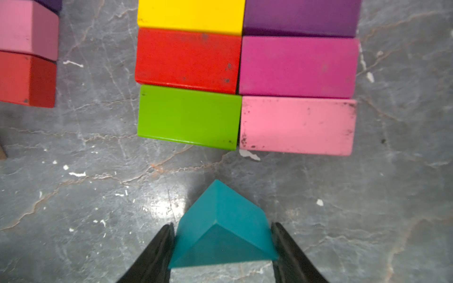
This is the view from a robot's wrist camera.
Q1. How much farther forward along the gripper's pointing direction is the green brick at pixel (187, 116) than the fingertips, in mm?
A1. The green brick at pixel (187, 116): 26 millimeters.

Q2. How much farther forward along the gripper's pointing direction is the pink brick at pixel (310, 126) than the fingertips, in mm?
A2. The pink brick at pixel (310, 126): 18 millimeters.

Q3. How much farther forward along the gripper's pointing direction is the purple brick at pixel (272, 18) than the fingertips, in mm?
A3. The purple brick at pixel (272, 18): 41 millimeters.

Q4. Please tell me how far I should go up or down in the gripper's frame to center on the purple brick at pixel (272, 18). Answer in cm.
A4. Shift 10.5 centimeters up.

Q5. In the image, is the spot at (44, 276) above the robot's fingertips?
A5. No.

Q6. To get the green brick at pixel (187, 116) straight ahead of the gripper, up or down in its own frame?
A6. Move up.

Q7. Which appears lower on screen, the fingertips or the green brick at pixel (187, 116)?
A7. In the photo, the fingertips appear lower than the green brick at pixel (187, 116).

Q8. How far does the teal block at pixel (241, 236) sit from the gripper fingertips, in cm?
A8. 2.8 centimeters in a straight line.

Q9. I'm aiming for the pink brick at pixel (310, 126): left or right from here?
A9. right

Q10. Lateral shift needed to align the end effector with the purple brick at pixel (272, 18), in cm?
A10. Maybe 2.6 centimeters to the right.

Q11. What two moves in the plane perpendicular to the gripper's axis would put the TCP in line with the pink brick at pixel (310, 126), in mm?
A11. It's 47 millimeters to the right and 56 millimeters up.

